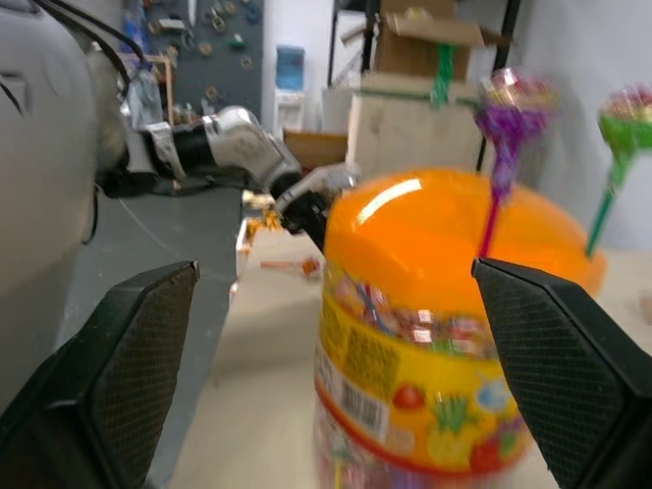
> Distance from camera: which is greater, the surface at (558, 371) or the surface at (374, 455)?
the surface at (374, 455)
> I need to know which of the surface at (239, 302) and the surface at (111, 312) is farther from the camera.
the surface at (239, 302)
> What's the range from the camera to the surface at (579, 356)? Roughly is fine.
64 millimeters
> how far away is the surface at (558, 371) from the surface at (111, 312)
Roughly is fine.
78 millimeters
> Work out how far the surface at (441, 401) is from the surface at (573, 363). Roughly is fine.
135 millimeters
